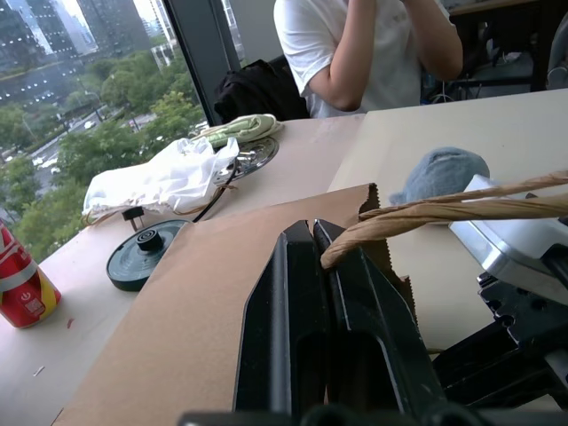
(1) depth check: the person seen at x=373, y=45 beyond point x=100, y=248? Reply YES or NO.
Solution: YES
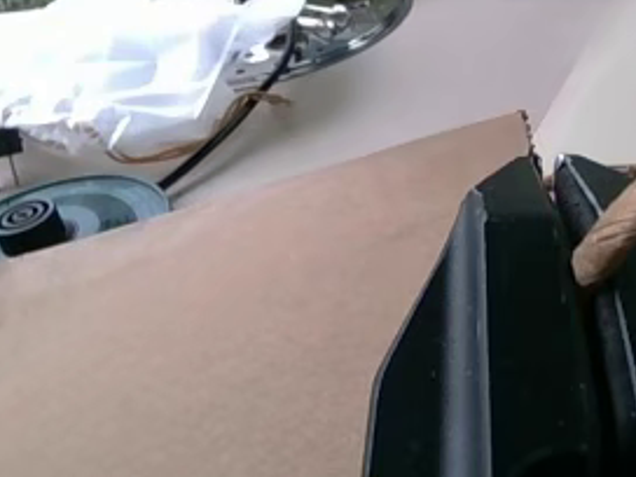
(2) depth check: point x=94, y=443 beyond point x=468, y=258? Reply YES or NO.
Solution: YES
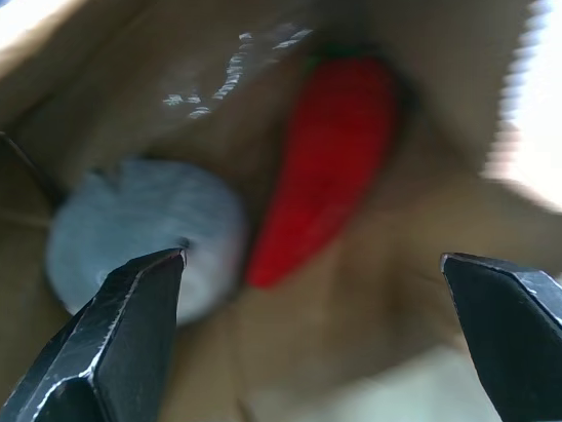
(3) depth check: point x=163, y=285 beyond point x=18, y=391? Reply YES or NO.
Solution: YES
